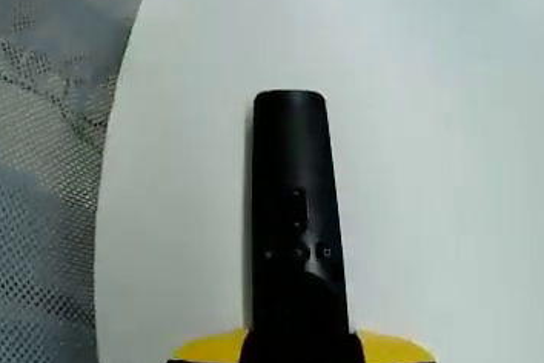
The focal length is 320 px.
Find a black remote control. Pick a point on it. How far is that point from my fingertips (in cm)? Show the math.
Where the fingertips would meet: pixel (329, 318), depth: about 12.8 cm
Black remote control: pixel (303, 354), depth: about 11.0 cm
Forward = object depth - fingertip depth = 11.0 - 12.8 = -1.8 cm
Right of the fingertips: about -1.1 cm
Down from the fingertips: about 0.8 cm
Total distance = sqrt(forward^2 + right^2 + down^2) = sqrt((-1.8)^2 + (-1.1)^2 + 0.8^2) = 2.3 cm
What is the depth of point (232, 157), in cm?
16.6
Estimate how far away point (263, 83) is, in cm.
18.7
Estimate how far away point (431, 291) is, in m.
0.132
